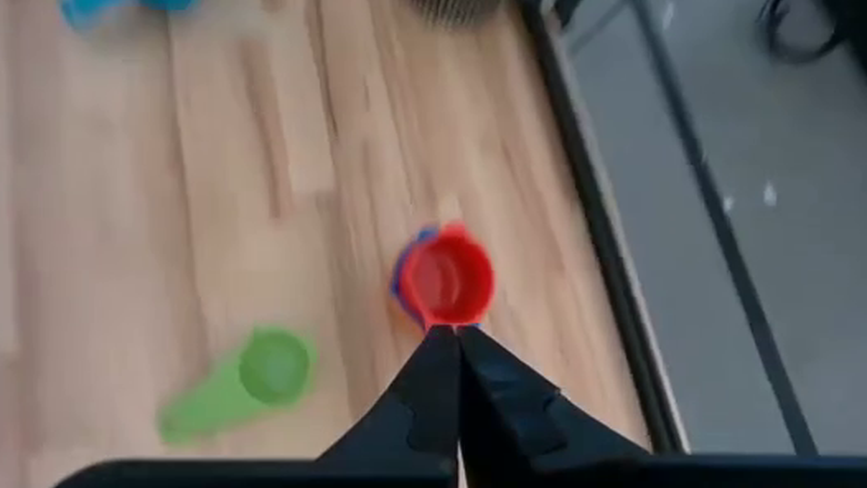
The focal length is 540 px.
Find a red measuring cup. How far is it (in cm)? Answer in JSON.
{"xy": [450, 277], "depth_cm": 46.6}
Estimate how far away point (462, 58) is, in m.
0.60
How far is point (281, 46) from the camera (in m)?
0.55
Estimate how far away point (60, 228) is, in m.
0.45
